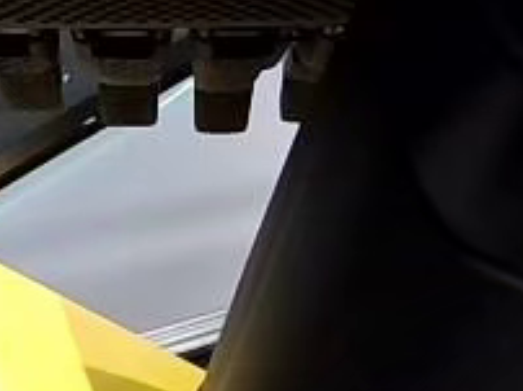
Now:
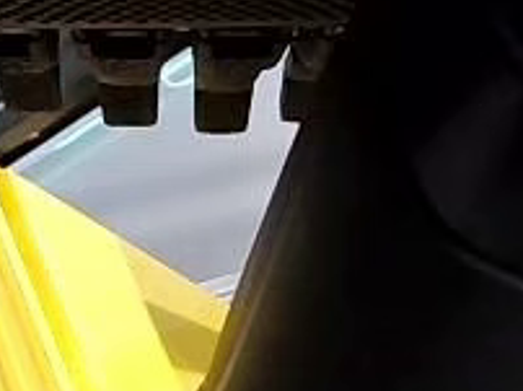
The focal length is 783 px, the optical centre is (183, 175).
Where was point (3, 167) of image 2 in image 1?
out of view
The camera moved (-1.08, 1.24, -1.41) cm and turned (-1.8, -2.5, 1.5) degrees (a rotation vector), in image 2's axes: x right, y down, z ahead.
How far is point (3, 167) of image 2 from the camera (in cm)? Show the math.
Match in image 1: out of view, so can't triangulate
Depth by eye ≈ 31.9 cm
